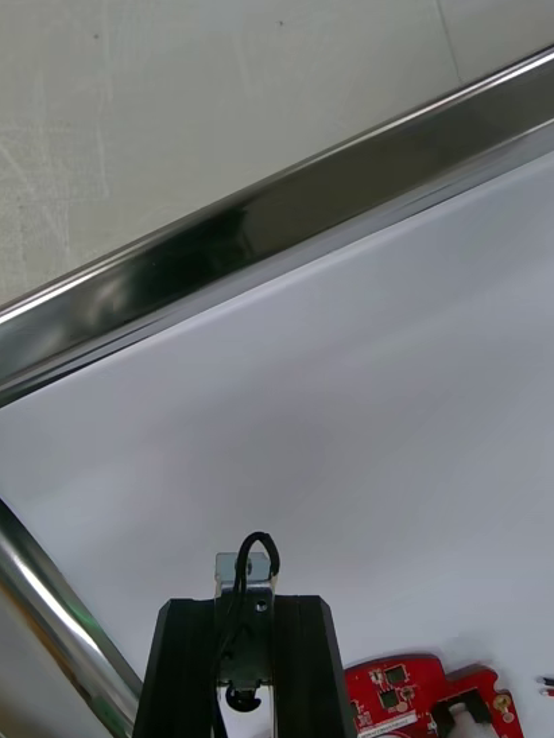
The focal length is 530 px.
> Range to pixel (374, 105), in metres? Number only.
0.115
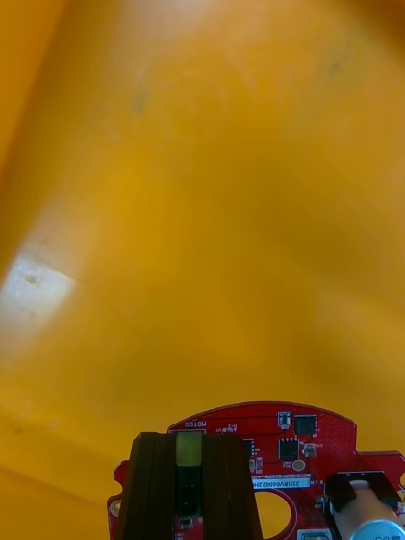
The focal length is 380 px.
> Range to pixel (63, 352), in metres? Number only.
0.167
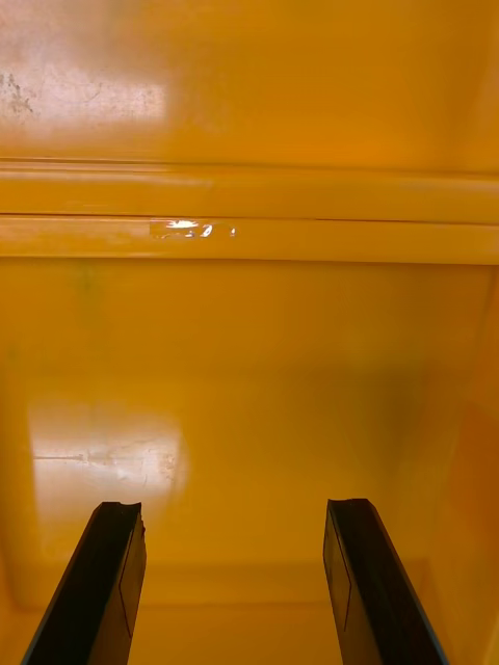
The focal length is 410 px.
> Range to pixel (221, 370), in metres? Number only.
0.238
